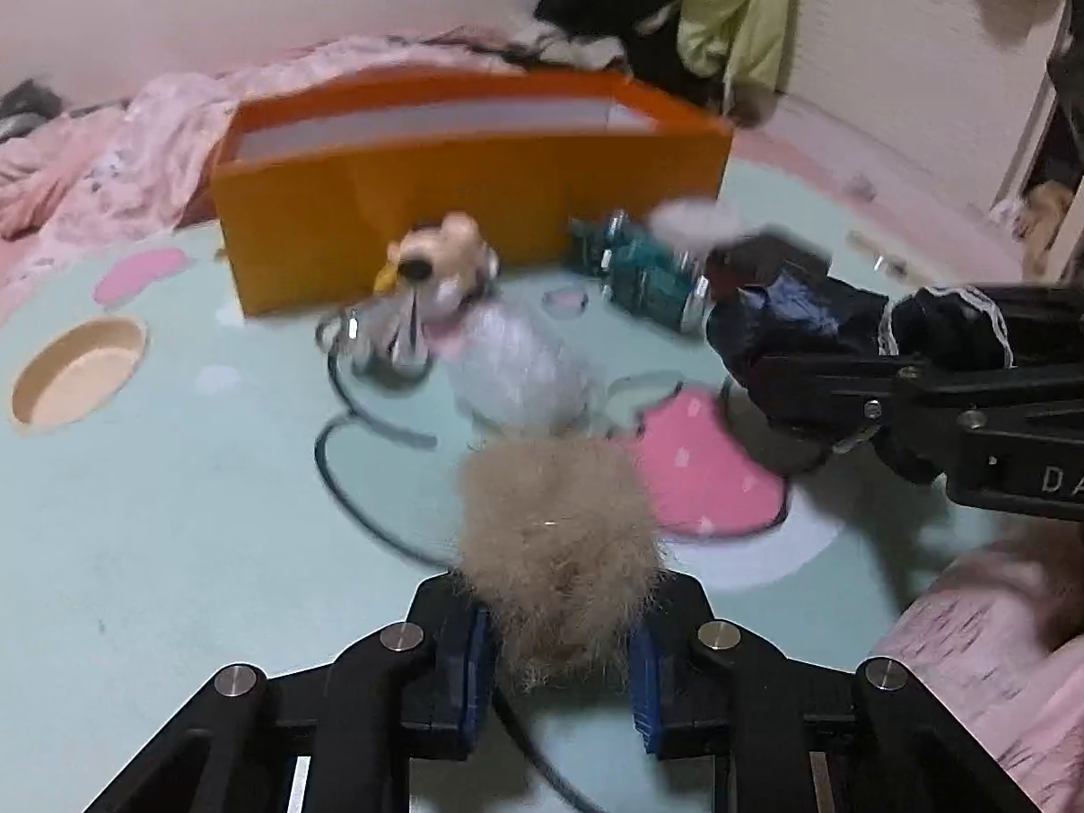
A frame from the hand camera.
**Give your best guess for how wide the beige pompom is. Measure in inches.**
1.4 inches

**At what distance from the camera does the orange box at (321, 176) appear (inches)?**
7.0 inches

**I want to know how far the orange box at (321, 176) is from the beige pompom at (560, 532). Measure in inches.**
6.2 inches

